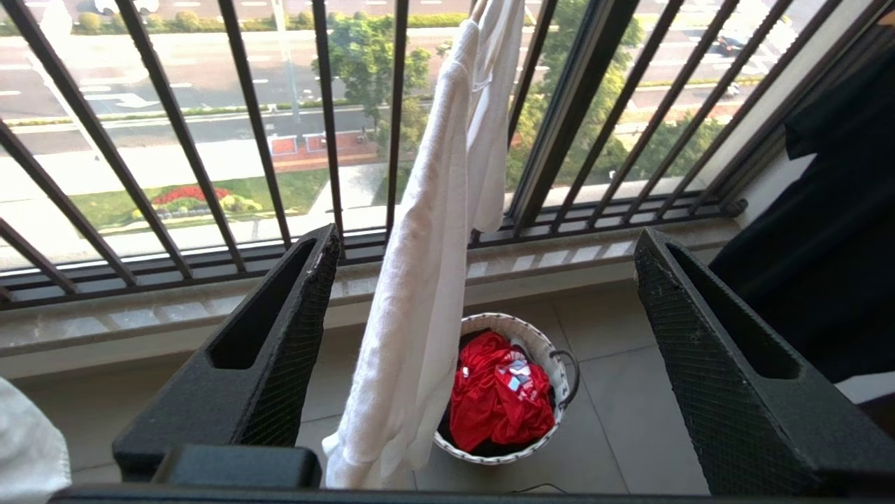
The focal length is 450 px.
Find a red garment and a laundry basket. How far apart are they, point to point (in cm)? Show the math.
Red garment: pixel (501, 414), depth ≈ 103.7 cm
Laundry basket: pixel (505, 324), depth ≈ 119.2 cm
Difference across the image ≈ 18.5 cm
Depth difference = 119.2 - 103.7 = 15.5 cm
Distance = √(difference across the image² + depth difference²) = √(18.5² + 15.5²) = 24.1 cm
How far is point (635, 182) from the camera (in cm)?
140.2
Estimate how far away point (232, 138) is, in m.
0.931
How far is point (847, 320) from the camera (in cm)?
79.2
